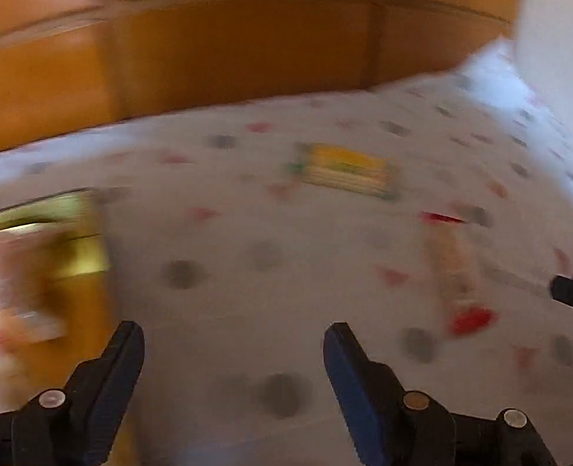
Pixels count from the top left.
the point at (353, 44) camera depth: 49.3 centimetres.
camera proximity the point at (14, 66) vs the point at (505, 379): The point at (505, 379).
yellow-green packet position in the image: (349, 168)
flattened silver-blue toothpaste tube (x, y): Not in this picture.
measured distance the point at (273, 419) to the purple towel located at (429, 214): Not in view.
